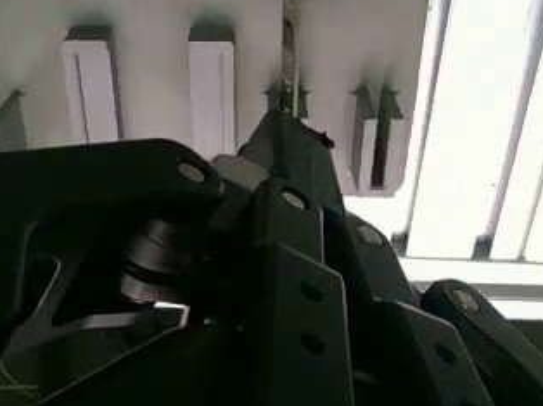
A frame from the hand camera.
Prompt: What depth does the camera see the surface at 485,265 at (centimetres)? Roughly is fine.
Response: Approx. 33 cm

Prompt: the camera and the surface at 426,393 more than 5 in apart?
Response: No

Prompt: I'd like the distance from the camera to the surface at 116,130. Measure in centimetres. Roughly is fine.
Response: Approx. 28 cm

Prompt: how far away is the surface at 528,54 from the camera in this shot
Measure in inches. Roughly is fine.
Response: Approx. 11 in

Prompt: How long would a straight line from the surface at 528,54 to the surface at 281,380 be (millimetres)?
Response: Approx. 238 mm

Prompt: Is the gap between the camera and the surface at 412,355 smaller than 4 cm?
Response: No

